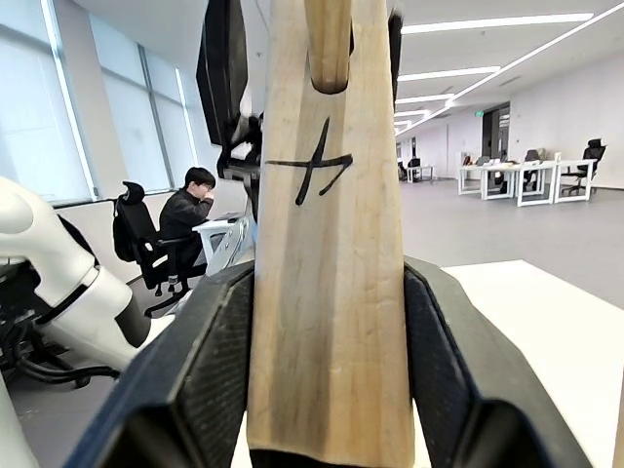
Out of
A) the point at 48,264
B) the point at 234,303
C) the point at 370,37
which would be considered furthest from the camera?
the point at 48,264

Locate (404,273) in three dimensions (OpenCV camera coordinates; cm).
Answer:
(2.3, 0.7, 8.4)

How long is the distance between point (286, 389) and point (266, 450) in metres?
0.016

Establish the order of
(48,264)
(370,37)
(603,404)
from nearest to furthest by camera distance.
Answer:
(370,37) < (48,264) < (603,404)

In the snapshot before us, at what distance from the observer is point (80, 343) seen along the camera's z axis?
25.7 centimetres

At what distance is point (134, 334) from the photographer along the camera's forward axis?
0.287 m

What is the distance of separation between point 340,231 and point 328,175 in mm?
19

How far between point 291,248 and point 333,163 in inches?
1.16

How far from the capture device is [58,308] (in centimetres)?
24.3

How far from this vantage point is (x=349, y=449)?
0.240 ft

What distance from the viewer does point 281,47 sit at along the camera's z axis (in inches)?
4.08

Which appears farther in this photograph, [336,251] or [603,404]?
[603,404]

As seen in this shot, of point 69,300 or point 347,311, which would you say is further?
point 69,300

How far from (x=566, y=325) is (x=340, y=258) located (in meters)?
0.581

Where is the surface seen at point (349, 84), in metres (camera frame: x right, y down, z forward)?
(0.008, -0.054, 0.097)

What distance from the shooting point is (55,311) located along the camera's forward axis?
9.53 inches

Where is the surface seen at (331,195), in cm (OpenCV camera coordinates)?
(0.2, -1.6, 8.9)

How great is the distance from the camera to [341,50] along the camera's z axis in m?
0.090

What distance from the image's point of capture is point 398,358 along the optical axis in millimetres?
77

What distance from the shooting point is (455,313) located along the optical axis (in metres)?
0.062

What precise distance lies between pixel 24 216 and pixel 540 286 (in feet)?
2.665

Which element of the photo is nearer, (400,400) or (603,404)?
(400,400)

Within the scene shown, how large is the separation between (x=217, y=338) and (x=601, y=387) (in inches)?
19.23
